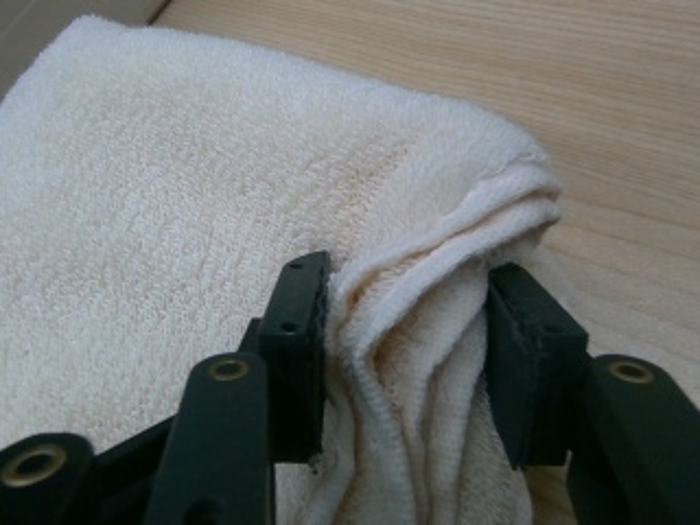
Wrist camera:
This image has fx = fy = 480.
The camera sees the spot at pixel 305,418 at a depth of seven centimetres.
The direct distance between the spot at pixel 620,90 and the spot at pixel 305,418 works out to thirteen centimetres.
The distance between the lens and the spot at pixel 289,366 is seven centimetres.
